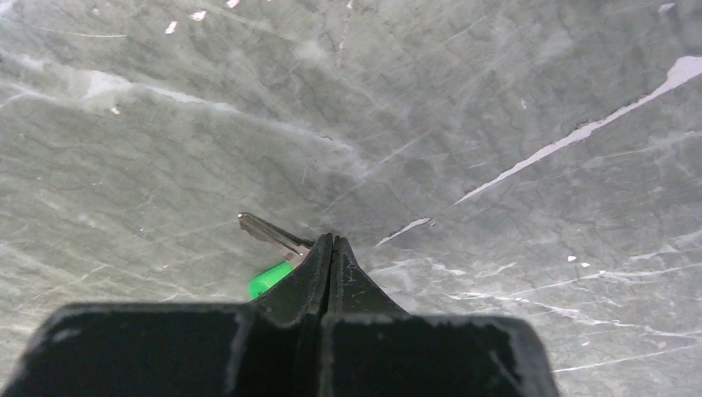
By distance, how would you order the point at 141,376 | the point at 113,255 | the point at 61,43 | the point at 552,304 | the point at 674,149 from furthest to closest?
the point at 552,304, the point at 113,255, the point at 674,149, the point at 61,43, the point at 141,376

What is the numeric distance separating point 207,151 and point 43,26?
5.5 cm

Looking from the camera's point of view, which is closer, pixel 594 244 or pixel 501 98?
pixel 501 98

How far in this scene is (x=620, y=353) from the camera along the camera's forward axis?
238mm

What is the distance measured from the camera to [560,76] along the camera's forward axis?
0.116 metres

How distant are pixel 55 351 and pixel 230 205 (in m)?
0.113

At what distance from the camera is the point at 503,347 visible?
3.2cm

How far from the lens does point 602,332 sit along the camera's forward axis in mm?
219

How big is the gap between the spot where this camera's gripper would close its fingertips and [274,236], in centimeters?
2.7

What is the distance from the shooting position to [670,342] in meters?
0.233

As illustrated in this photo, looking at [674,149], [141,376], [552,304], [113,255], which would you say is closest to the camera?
[141,376]

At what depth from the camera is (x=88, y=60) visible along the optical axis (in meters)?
0.105

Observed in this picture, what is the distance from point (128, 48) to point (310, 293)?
0.089 m

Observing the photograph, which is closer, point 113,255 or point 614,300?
point 113,255

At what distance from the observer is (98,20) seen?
9.9 centimetres

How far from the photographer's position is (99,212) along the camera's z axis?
0.141m

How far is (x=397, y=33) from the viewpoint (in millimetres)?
105

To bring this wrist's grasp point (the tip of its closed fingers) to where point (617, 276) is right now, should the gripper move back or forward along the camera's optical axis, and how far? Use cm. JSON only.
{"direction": "forward", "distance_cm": 3.5}

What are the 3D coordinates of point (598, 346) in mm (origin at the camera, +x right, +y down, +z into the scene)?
(163, 96, 231)

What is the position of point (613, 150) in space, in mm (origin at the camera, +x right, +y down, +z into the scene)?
(101, -19, 135)

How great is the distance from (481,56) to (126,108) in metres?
0.115

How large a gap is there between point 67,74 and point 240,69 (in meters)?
0.052

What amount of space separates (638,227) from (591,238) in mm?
21

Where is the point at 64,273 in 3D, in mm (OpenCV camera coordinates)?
(-131, 33, 162)

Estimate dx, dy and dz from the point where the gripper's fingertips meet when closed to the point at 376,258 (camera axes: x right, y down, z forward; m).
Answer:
(0.018, 0.009, 0.017)

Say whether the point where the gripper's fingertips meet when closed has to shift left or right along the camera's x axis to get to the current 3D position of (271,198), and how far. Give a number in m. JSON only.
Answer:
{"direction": "left", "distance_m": 0.025}

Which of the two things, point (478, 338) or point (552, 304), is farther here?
point (552, 304)
